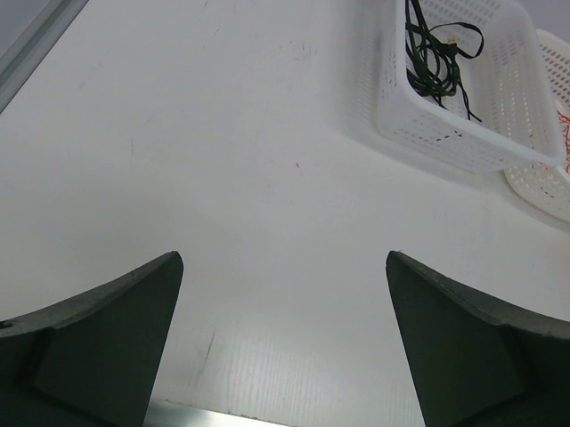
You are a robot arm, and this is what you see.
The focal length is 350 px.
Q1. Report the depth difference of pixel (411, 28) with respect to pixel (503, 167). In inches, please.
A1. 4.5

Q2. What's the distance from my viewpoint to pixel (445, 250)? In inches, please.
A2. 17.9

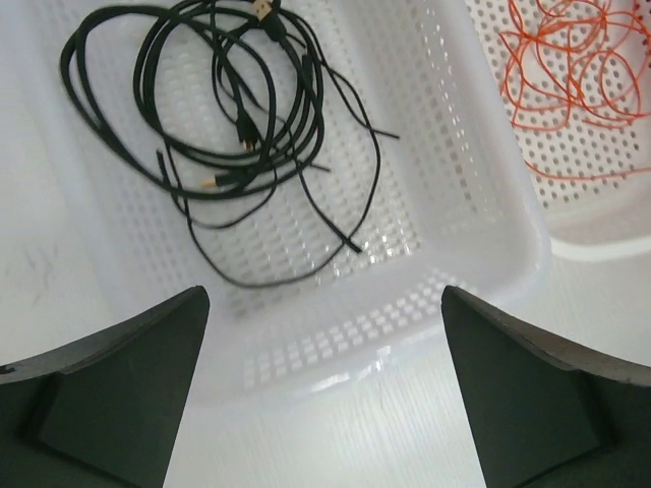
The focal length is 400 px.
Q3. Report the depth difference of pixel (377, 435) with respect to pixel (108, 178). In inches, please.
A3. 3.6

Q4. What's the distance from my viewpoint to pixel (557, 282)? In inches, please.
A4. 14.5

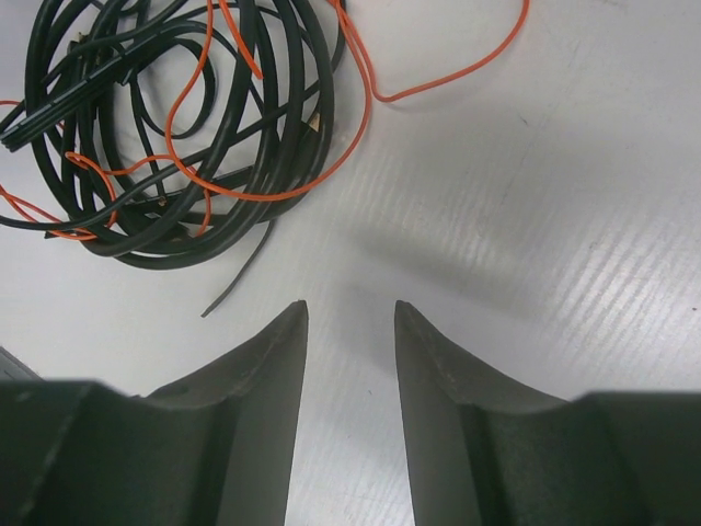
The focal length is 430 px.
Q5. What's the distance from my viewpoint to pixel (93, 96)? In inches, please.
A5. 7.6

